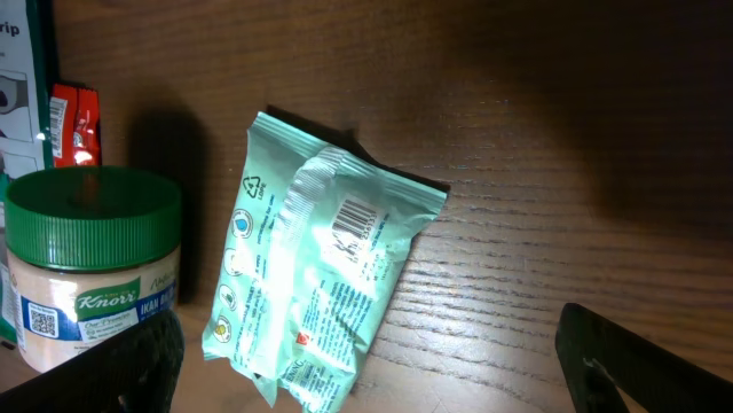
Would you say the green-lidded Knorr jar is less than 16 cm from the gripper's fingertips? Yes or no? yes
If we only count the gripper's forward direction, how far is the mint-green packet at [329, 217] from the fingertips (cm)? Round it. 6 cm
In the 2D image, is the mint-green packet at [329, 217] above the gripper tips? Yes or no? yes
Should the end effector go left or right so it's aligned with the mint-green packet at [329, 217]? left
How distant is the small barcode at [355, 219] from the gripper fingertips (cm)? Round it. 5 cm
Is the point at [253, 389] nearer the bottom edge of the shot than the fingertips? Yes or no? yes
